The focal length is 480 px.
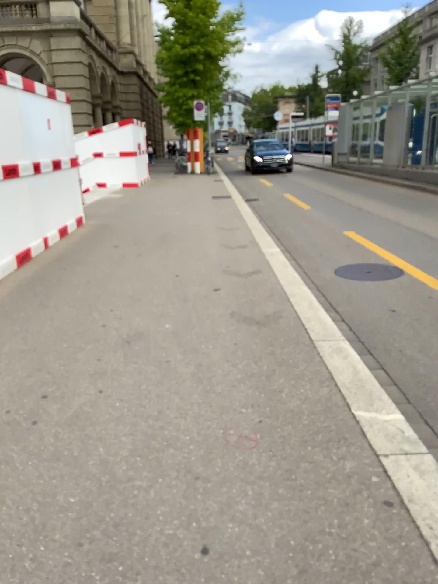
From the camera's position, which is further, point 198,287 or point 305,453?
point 198,287

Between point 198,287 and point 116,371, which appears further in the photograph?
point 198,287

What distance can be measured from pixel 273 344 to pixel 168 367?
802 millimetres

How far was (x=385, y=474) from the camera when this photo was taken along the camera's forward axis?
6.78ft

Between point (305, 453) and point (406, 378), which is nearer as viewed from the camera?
point (305, 453)

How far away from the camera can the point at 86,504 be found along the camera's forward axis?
1.88 m

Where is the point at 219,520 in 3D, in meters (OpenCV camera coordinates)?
(0.00, 0.86, 1.81)

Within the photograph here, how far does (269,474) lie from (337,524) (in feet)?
1.19

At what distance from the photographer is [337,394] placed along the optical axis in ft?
8.93

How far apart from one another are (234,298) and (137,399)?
187 centimetres

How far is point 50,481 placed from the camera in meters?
2.01

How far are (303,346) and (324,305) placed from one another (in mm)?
966

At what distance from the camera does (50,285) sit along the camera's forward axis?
4789 mm

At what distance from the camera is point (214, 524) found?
70.4 inches

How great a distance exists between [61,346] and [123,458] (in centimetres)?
139

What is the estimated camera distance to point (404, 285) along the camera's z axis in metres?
4.84

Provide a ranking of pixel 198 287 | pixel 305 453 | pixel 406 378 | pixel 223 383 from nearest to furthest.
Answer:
pixel 305 453 → pixel 223 383 → pixel 406 378 → pixel 198 287

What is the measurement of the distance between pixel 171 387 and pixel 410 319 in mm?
2262

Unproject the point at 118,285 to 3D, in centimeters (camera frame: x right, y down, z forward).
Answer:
(-99, -5, 472)

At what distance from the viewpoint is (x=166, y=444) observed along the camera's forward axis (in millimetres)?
2258

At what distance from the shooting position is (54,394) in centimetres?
269

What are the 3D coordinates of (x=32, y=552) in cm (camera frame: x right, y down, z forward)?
(-65, 91, 167)

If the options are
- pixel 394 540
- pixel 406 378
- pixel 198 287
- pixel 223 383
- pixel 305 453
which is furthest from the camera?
pixel 198 287
